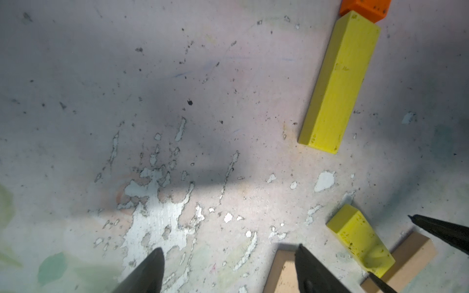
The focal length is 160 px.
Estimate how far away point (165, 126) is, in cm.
11.3
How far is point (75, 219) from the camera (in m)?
0.114
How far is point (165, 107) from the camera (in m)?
0.111
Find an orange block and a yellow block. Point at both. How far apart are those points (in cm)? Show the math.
Orange block: pixel (372, 9), depth ≈ 11.3 cm
Yellow block: pixel (355, 33), depth ≈ 11.4 cm
Offset across the image ≈ 1.7 cm
Depth offset = 11.4 − 11.3 = 0.1 cm
Distance = √(offset across the image² + depth offset²) = √(1.7² + 0.1²) = 1.7 cm
